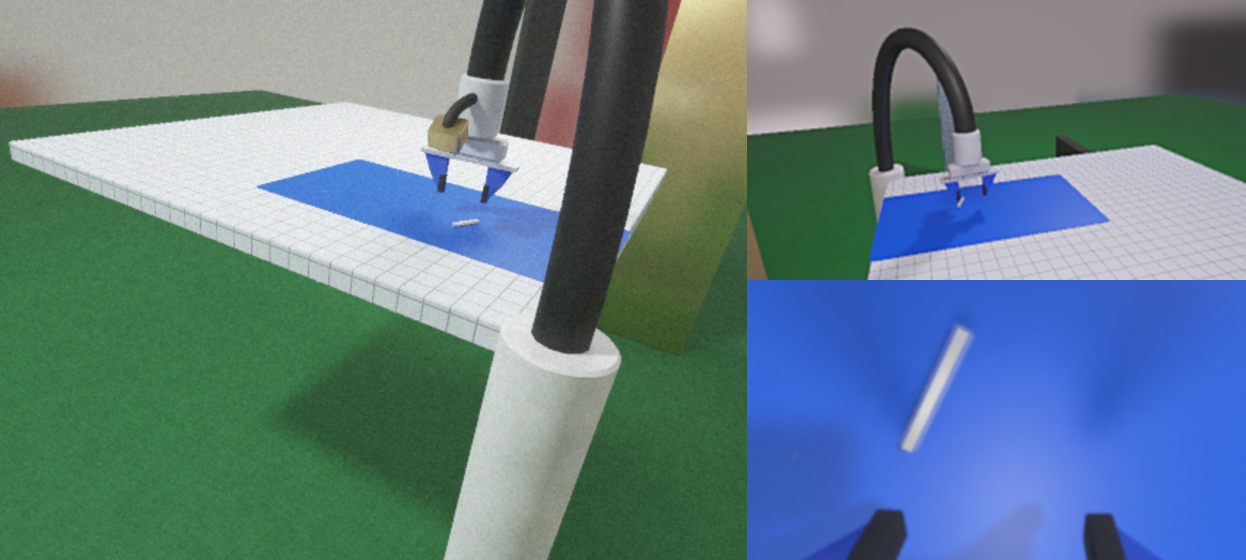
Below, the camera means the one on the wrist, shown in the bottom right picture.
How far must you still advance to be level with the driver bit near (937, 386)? 20 millimeters
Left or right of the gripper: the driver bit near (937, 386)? left
